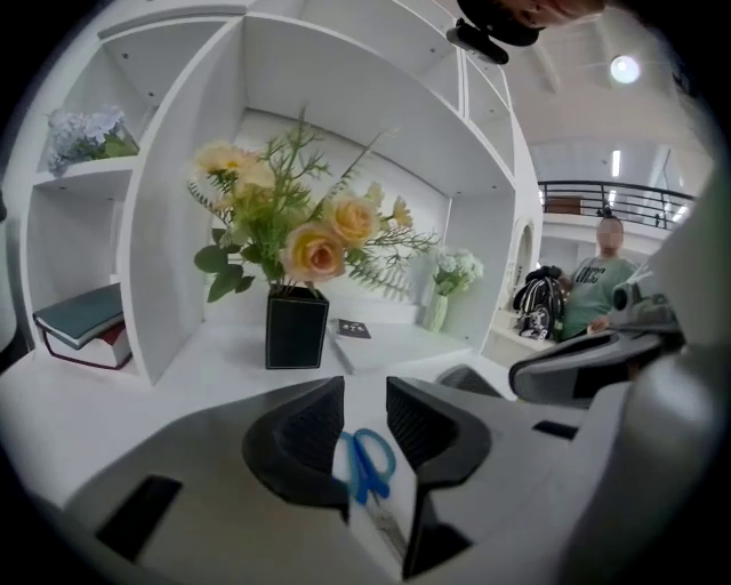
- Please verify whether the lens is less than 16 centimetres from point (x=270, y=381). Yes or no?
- no
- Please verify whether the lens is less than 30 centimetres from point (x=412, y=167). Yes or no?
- no
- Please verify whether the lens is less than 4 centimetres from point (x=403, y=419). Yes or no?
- no
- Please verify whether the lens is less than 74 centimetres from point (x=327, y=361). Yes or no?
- yes
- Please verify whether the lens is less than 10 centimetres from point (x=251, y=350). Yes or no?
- no
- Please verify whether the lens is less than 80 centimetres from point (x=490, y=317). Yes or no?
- yes
